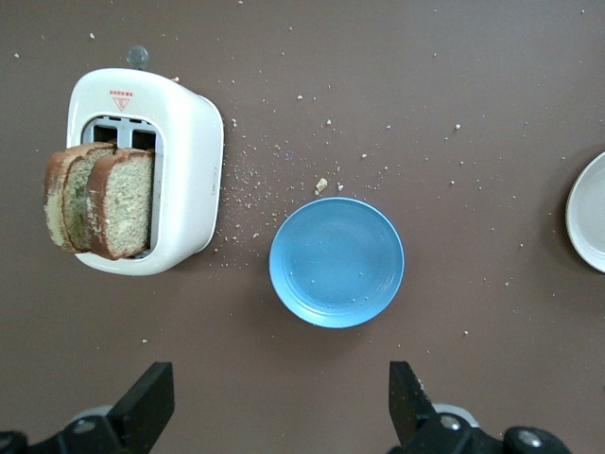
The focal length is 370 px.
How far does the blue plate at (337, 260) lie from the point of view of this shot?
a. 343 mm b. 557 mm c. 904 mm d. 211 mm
b. 557 mm
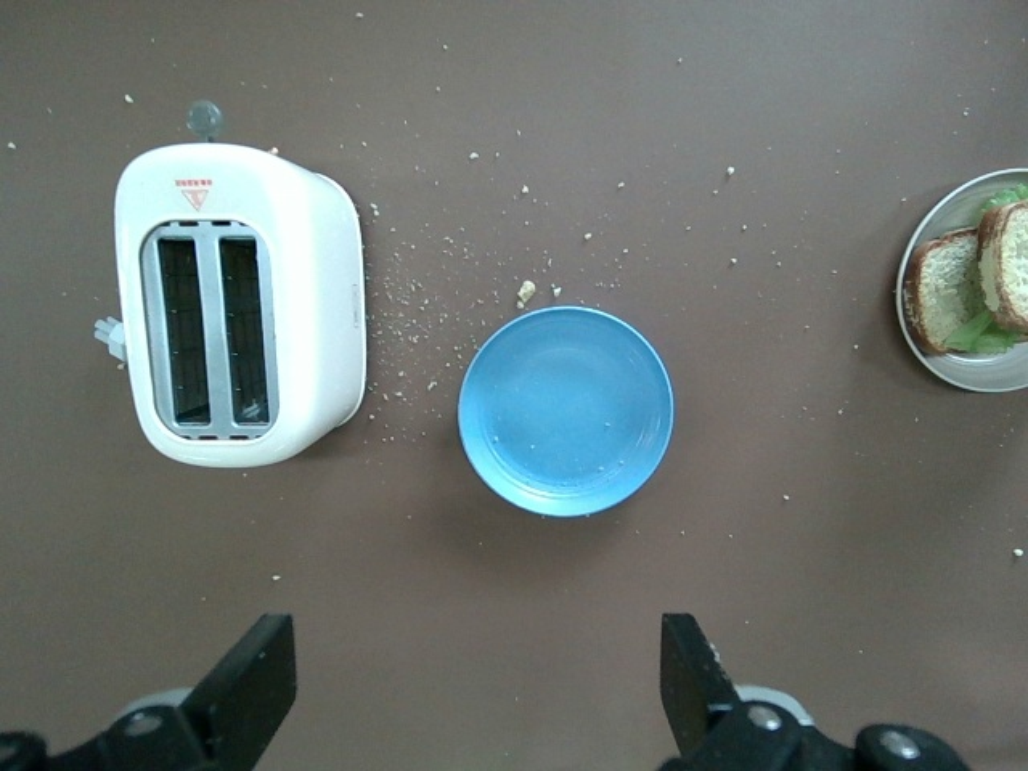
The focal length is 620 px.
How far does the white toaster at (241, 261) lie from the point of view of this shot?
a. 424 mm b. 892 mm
a. 424 mm
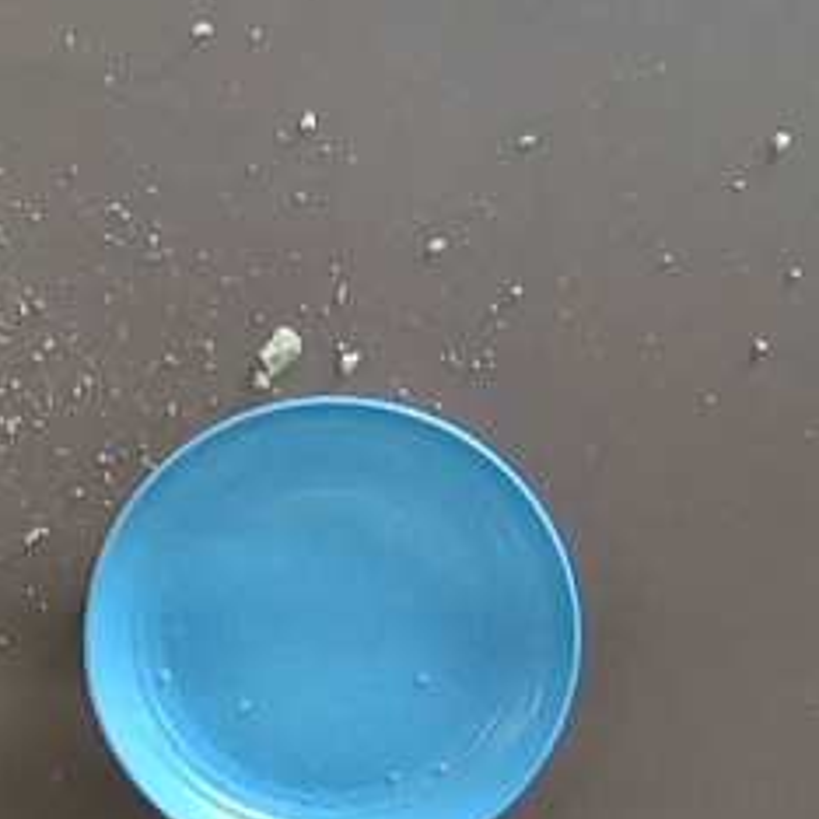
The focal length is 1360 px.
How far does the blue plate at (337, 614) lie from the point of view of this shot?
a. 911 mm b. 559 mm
b. 559 mm
